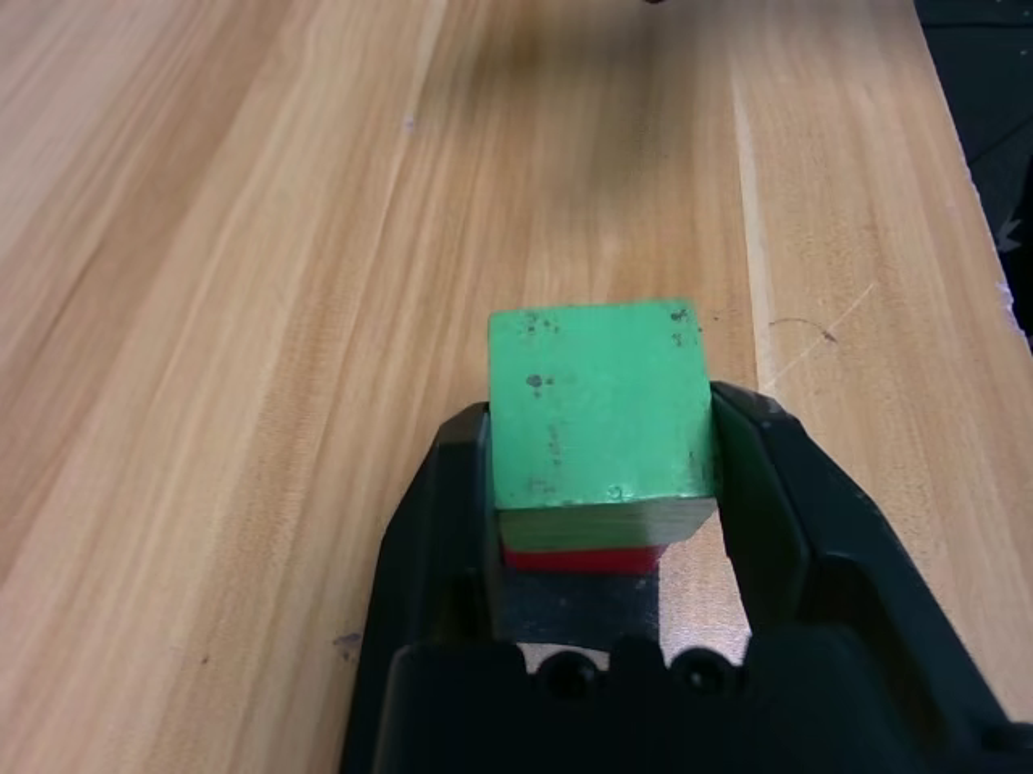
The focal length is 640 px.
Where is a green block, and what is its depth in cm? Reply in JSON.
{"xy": [601, 387], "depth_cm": 11.3}
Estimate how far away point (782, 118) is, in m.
0.266
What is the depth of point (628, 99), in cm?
27.3
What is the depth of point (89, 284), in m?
0.230
